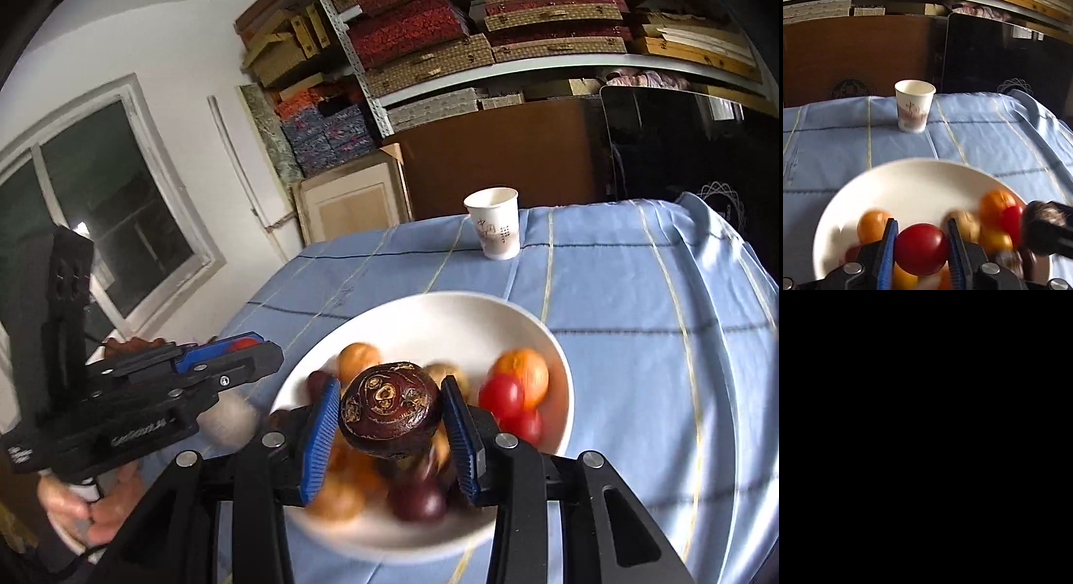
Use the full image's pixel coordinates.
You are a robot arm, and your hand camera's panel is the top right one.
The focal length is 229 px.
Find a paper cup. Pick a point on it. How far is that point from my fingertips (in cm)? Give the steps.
Where the fingertips would meet: pixel (920, 229), depth ~ 13.1 cm
Paper cup: pixel (913, 110), depth ~ 39.4 cm
Ahead = object depth - fingertip depth = 39.4 - 13.1 = 26.3 cm
Right of the fingertips ~ -1.2 cm
Down from the fingertips ~ -13.9 cm
Total distance = sqrt(ahead**2 + right**2 + down**2) = sqrt(26.3**2 + (-1.2)**2 + (-13.9)**2) = 29.8 cm
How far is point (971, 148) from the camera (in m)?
0.411
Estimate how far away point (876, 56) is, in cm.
105.4
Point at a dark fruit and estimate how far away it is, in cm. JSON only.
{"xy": [1040, 214], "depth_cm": 13.6}
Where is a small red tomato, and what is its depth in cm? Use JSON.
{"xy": [922, 250], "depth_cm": 10.4}
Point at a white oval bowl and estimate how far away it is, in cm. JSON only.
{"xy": [909, 180], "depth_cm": 30.7}
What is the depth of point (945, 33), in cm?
105.5
